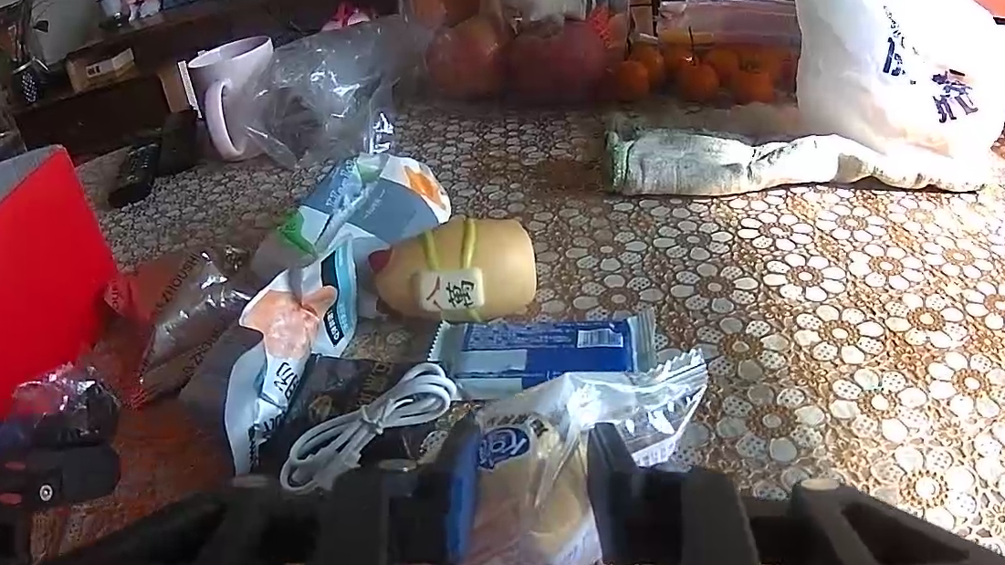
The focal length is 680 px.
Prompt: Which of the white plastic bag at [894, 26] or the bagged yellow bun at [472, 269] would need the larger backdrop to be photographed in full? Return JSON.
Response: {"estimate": "the white plastic bag"}

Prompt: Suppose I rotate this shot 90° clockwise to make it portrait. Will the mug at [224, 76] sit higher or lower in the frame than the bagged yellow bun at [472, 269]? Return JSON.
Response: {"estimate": "higher"}

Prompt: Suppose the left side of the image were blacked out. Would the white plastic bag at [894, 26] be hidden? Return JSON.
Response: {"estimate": "no"}

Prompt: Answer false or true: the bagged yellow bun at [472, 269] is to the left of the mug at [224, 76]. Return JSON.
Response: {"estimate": "false"}

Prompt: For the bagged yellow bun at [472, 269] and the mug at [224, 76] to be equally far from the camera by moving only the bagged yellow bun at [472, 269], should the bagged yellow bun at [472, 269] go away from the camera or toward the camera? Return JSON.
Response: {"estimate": "away from the camera"}

